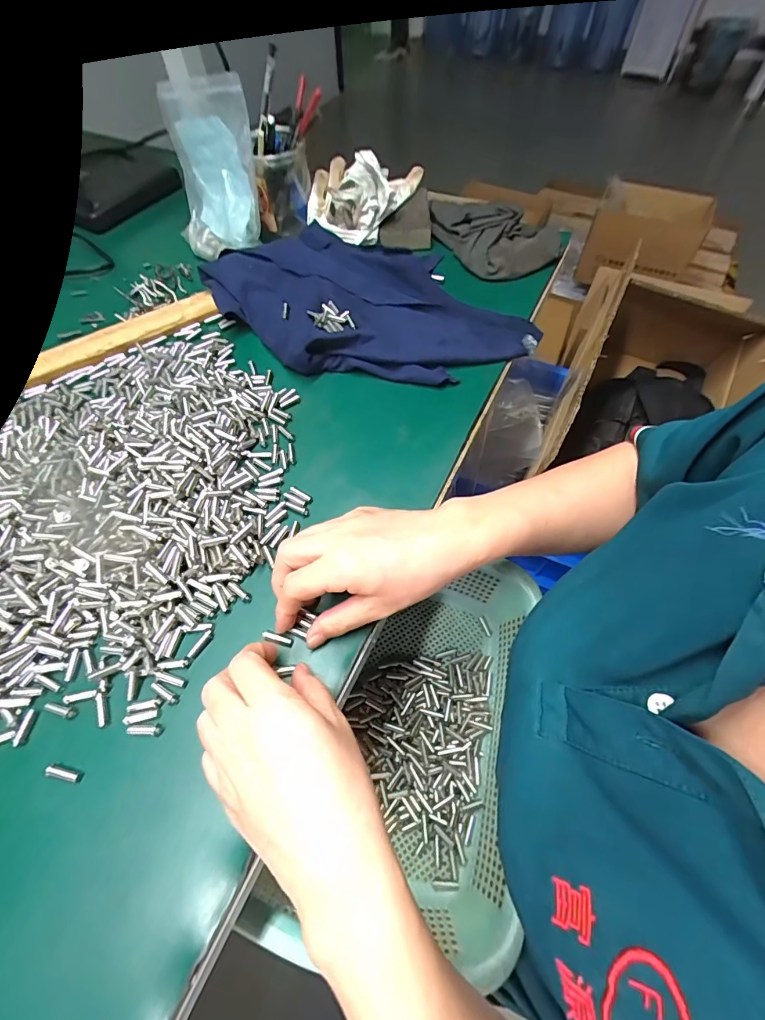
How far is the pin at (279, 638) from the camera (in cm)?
30.3
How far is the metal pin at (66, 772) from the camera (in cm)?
26.4
